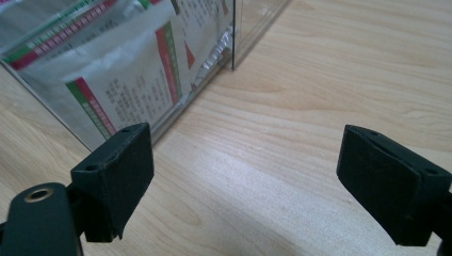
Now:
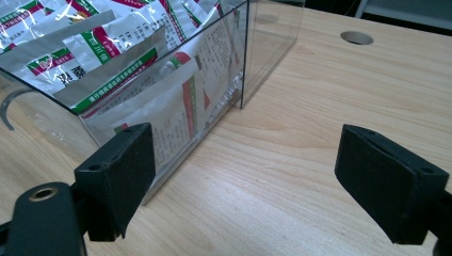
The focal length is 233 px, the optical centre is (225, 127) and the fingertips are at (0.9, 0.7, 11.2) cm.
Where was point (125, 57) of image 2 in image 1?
out of view
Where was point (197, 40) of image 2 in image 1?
out of view
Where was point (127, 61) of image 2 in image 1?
out of view
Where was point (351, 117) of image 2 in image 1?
[357, 76]
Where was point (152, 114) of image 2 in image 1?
[118, 68]
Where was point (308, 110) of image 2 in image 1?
[309, 69]
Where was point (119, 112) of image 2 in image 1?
[71, 62]
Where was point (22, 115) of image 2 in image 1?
out of view
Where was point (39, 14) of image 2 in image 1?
out of view
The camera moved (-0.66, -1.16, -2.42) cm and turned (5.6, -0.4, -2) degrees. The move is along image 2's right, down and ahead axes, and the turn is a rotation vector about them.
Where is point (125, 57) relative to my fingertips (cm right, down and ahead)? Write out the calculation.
In image 1: out of view, so can't triangulate
Depth by eye ≈ 12.5 cm
Right of the camera = (x - centre x) * depth / focal length = (125 - 225) * 12.5 / 233 = -5.4 cm
Down from the camera = (y - centre y) * depth / focal length = (57 - 127) * 12.5 / 233 = -3.8 cm
Offset = (right, down, depth) - fingertips = (-5.4, -3.8, 12.5) - (0.9, 0.7, 11.2) = (-6.3, -4.5, 1.3) cm
Between the fingers? no
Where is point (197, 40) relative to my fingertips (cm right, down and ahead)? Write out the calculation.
In image 1: out of view, so can't triangulate
Depth by eye ≈ 15.6 cm
Right of the camera = (x - centre x) * depth / focal length = (197 - 225) * 15.6 / 233 = -1.9 cm
Down from the camera = (y - centre y) * depth / focal length = (40 - 127) * 15.6 / 233 = -5.8 cm
Offset = (right, down, depth) - fingertips = (-1.9, -5.8, 15.6) - (0.9, 0.7, 11.2) = (-2.8, -6.5, 4.4) cm
Between the fingers? no
